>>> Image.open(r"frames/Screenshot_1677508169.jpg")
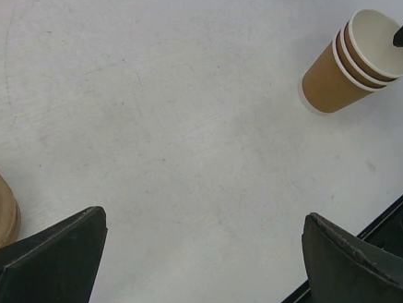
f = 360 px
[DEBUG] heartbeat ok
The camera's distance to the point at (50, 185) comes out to three hundred thirty-nine millimetres.
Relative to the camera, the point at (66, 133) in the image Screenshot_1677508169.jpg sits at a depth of three hundred sixty-two millimetres.
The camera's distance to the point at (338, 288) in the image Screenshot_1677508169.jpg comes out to one hundred one millimetres.
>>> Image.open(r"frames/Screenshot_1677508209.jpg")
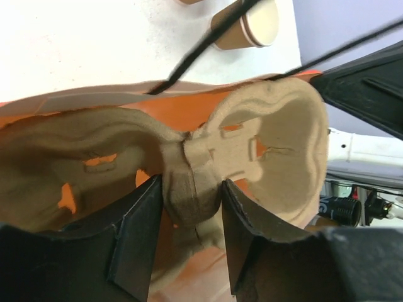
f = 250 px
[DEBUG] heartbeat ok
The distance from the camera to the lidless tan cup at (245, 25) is three hundred seventy-six millimetres.
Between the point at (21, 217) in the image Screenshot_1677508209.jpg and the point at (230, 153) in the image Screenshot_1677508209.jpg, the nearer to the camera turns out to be the point at (21, 217) in the image Screenshot_1677508209.jpg.
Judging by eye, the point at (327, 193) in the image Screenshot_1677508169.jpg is four hundred forty-four millimetres from the camera.
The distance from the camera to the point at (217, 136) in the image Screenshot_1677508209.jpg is one hundred eighty-four millimetres.
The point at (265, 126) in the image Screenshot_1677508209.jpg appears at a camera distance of one hundred ninety-four millimetres.
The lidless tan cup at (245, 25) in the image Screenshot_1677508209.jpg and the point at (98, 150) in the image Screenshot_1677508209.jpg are three hundred thirty-six millimetres apart.
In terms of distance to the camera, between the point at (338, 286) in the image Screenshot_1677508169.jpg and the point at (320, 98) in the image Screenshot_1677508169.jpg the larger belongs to the point at (320, 98) in the image Screenshot_1677508169.jpg.
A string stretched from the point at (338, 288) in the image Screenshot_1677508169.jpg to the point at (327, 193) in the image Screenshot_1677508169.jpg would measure three hundred sixty-two millimetres.
